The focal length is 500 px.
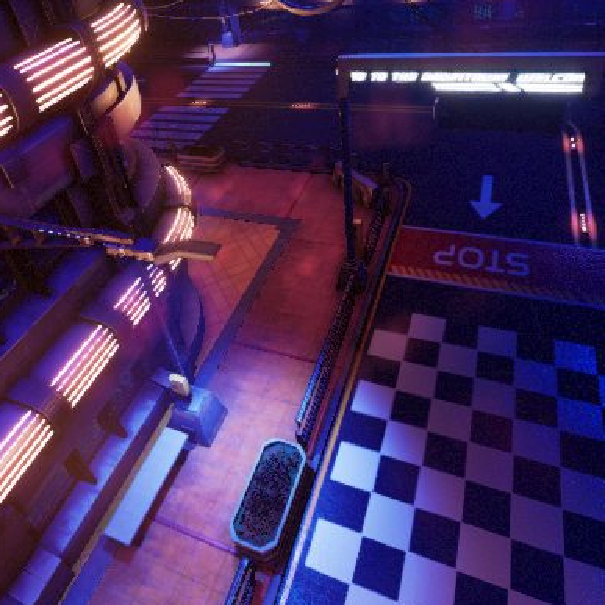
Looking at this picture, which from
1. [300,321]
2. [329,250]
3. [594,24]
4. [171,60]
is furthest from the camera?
[171,60]

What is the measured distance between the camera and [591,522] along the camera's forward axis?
11.3 metres

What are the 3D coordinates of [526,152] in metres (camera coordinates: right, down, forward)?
(9.22, -6.39, 21.07)

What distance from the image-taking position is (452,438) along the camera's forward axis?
12676 millimetres

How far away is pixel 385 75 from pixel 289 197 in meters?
9.31

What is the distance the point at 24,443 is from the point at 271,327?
8265mm

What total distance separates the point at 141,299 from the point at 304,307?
663 cm

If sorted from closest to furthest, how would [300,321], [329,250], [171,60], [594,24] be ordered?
[300,321], [329,250], [594,24], [171,60]

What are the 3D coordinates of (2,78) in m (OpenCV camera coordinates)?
(-3.94, -2.92, 5.84)

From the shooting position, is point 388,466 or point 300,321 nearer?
point 388,466

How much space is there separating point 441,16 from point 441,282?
2344cm

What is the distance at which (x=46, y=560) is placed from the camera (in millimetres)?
10337

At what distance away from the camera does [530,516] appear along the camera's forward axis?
11.4 metres

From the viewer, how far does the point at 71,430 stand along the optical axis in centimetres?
999

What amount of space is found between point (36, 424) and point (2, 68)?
542 centimetres

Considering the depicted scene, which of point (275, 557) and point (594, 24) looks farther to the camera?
point (594, 24)

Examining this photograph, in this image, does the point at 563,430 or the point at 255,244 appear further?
the point at 255,244

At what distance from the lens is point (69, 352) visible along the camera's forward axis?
8.81 metres

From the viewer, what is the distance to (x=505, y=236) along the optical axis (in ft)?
57.3

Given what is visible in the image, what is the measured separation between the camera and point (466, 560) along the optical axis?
11.0 meters

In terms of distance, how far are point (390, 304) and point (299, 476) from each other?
643 centimetres

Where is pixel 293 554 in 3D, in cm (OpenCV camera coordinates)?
(-27, 500, 1119)

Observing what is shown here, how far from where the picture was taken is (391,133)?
76.5 feet
